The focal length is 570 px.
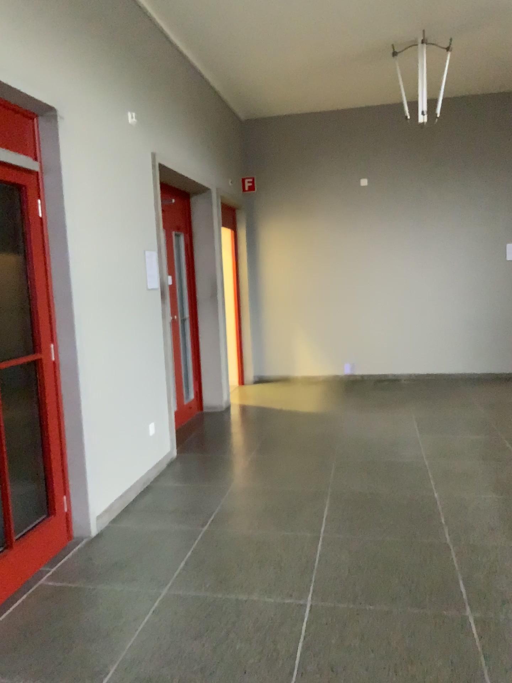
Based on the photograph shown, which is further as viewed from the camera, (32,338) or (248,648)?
(32,338)

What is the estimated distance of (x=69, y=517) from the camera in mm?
3191

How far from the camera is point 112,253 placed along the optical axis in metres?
3.78

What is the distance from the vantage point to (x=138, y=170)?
4277mm

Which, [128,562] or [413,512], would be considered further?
[413,512]

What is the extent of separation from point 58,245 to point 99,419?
109 centimetres

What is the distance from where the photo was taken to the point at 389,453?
4.54 m

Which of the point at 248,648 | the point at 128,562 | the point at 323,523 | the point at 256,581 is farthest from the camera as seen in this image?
the point at 323,523

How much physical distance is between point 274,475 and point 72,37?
3123 millimetres

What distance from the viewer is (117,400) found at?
3.85 m

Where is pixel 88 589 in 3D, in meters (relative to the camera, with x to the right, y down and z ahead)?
(-0.80, 1.22, 2.73)

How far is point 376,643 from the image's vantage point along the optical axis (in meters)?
2.26

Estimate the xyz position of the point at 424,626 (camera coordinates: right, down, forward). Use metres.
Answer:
(0.70, 1.21, 2.35)

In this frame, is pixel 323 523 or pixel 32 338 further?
pixel 323 523

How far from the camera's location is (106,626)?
2.44 m

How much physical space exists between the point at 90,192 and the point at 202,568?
2250 mm

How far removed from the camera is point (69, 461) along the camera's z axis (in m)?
3.23

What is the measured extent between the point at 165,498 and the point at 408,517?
61.8 inches

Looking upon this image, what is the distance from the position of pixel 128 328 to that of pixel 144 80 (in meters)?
1.95

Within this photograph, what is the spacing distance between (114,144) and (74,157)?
0.63 metres

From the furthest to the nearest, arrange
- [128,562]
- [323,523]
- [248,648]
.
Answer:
[323,523] > [128,562] > [248,648]

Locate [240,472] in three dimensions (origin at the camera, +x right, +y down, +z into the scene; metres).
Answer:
(-0.11, 1.04, 4.28)

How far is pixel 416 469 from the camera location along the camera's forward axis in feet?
13.7
